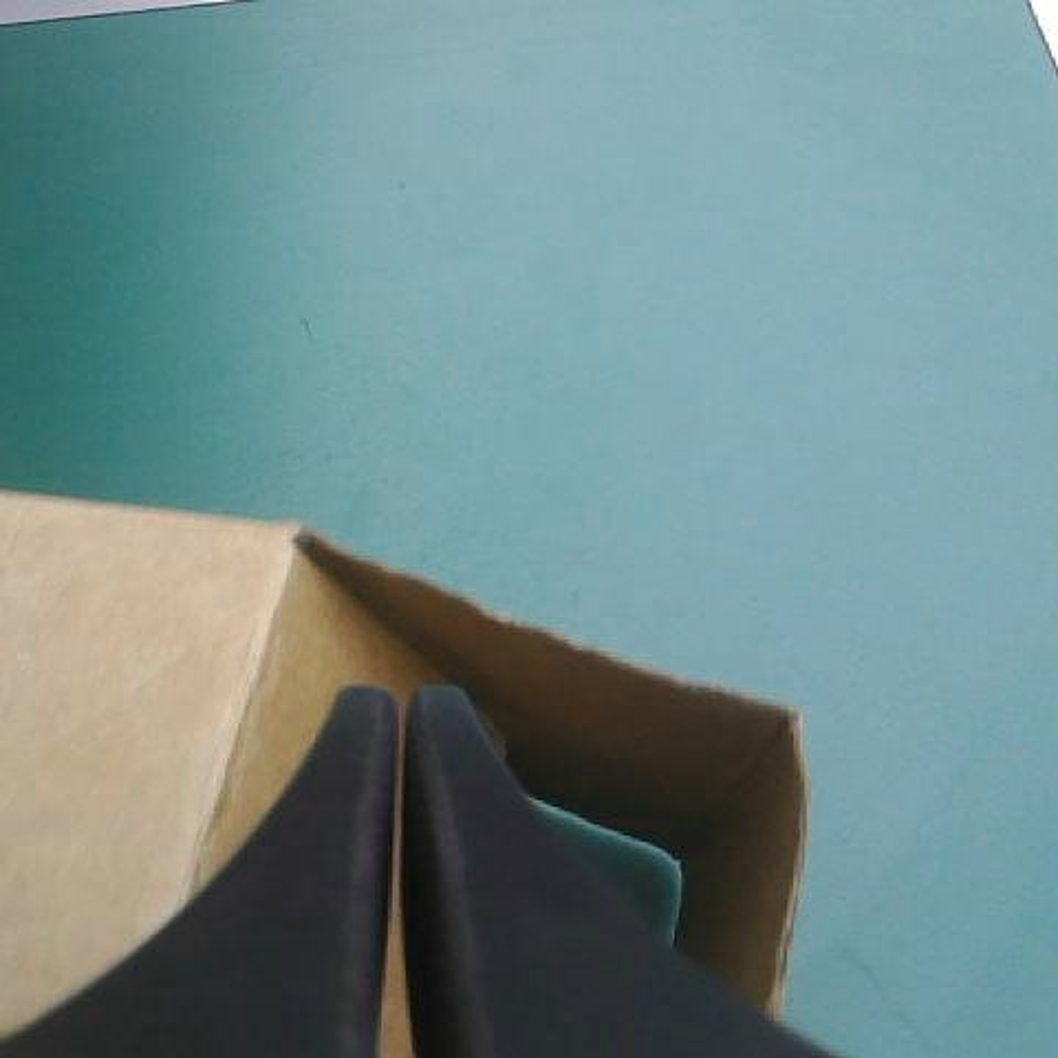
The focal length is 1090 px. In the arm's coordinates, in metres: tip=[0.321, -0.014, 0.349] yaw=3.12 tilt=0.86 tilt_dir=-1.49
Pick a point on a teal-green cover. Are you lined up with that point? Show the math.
Teal-green cover: pixel (664, 325)
Spot straight below the gripper: (474, 964)
Offset right in the picture ≈ 0.088 m
Offset up in the picture ≈ 0.250 m
Picture right, in the arm's axes = (cos(yaw), sin(yaw)) = (cos(3.12), sin(3.12)) = (-1.000, 0.022)
Picture up, in the arm's axes = (-sin(yaw), cos(yaw)) = (-0.022, -1.000)
Move = offset right × picture right + offset up × picture up = 0.088 × (-1.000, 0.022) + 0.250 × (-0.022, -1.000) = (-0.093, -0.248) m
Goal = tip + move = (0.321, -0.014) + (-0.093, -0.248) = (0.228, -0.262) m
Distance to move = √((-0.093)² + (-0.248)²) = 0.265 m
Lined up (within 0.02 m)? 0.265 ≥ 0.02, so no
